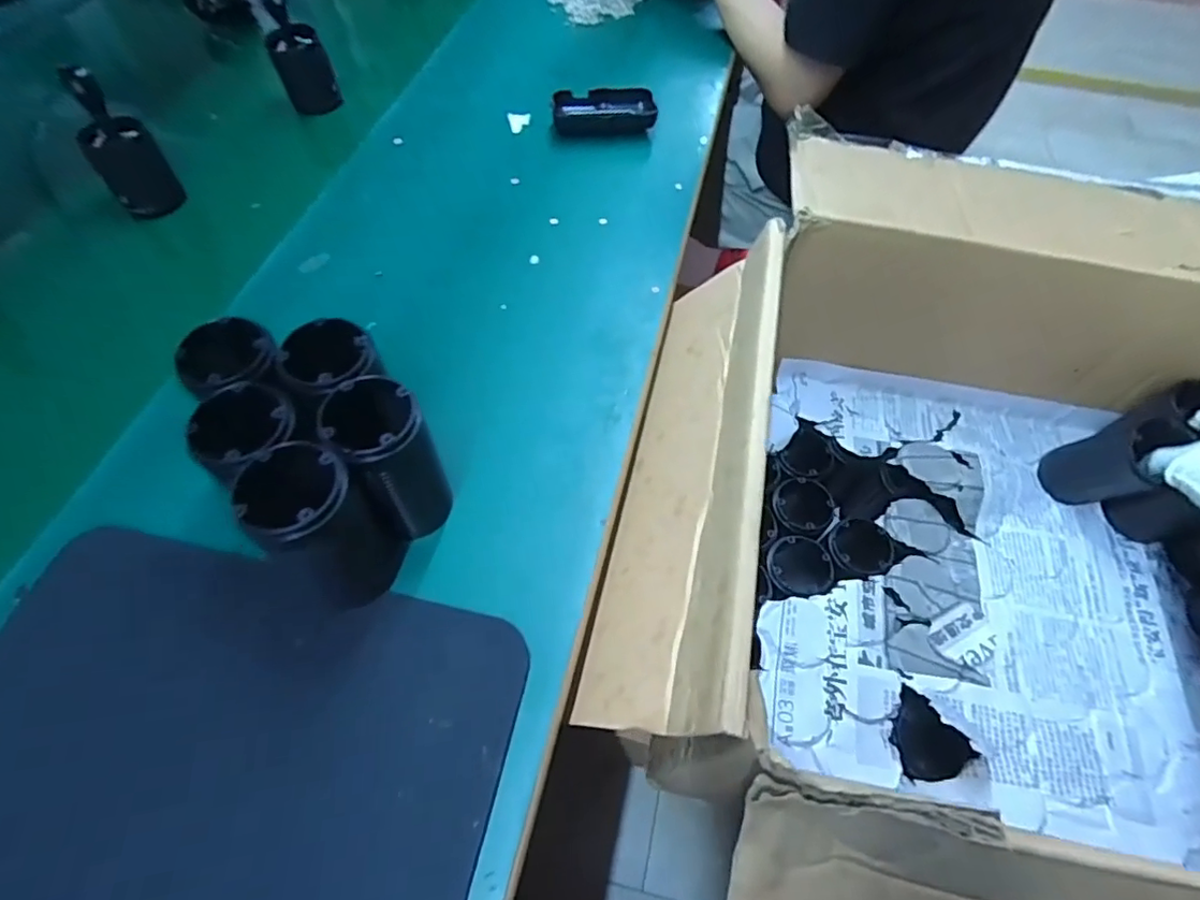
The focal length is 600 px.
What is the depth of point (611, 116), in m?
0.631
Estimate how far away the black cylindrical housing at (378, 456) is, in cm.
36.6
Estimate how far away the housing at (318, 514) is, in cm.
33.3
